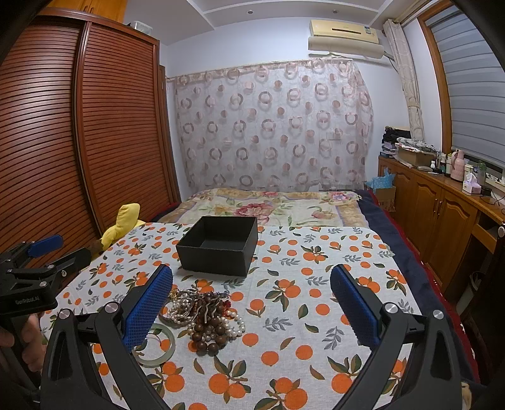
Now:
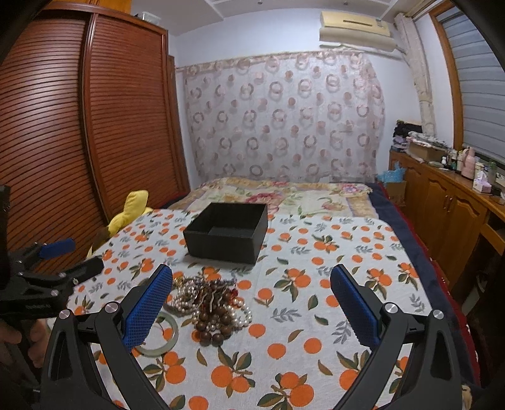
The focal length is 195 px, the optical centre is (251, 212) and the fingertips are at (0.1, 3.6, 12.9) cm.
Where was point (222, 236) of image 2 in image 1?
[214, 250]
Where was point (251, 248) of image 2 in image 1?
[242, 260]
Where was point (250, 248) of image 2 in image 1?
[241, 260]
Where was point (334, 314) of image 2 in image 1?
[324, 321]
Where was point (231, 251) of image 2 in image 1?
[222, 264]
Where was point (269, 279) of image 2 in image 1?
[260, 290]
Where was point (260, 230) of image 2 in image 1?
[251, 243]
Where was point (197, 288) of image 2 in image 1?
[192, 300]
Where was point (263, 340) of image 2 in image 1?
[256, 348]
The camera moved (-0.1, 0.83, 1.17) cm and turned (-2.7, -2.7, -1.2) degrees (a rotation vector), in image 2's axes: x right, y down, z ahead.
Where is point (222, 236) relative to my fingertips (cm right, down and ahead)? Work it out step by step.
Same point in image 1: (214, 250)
Lens distortion: small
Without the rotation = (214, 250) rotated by (2.7, 2.7, 1.2) degrees = (223, 240)
Disparity in y = 240 - 236 = 4 px, too small to triangulate
Depth ≈ 30.8 cm
Right of the camera = (x - centre x) · depth / focal length = (222 - 251) · 30.8 / 195 = -4.6 cm
Down from the camera = (y - centre y) · depth / focal length = (236 - 212) · 30.8 / 195 = 3.8 cm
Offset = (right, down, depth) - fingertips = (-4.6, 3.8, 30.8) - (0.1, 3.6, 12.9) = (-4.7, 0.2, 17.9) cm
Would closing now pinch that exact spot? no
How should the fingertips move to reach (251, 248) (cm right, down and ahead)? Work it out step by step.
Same point in image 1: (242, 260)
Lens distortion: small
Without the rotation = (242, 260) rotated by (2.7, 2.7, 1.2) degrees = (250, 250)
Disparity in y = 250 - 248 = 2 px, too small to triangulate
Depth ≈ 30.4 cm
Right of the camera = (x - centre x) · depth / focal length = (251 - 251) · 30.4 / 195 = 0.0 cm
Down from the camera = (y - centre y) · depth / focal length = (248 - 212) · 30.4 / 195 = 5.6 cm
Offset = (right, down, depth) - fingertips = (0.0, 5.6, 30.4) - (0.1, 3.6, 12.9) = (-0.1, 2.0, 17.5) cm
Would closing now pinch that exact spot? no
